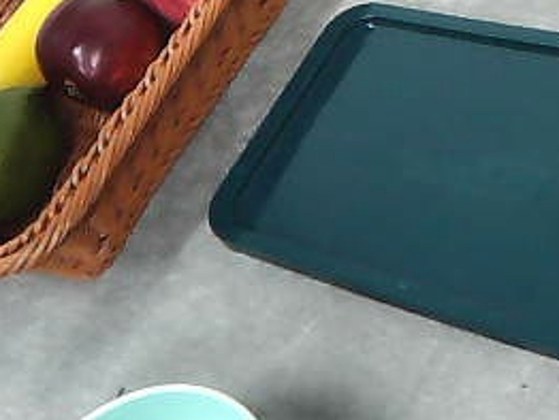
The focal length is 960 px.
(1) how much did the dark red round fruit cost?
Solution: Can't tell its price from a photo.
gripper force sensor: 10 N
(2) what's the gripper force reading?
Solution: 10 N
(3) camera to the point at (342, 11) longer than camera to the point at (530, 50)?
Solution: Yes.
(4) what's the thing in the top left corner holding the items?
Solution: a wicker basket
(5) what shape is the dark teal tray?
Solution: It looks rectangular with rounded corners.
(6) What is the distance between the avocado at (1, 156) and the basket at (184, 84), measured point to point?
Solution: 4 inches.
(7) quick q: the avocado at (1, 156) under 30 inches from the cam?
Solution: Yes.
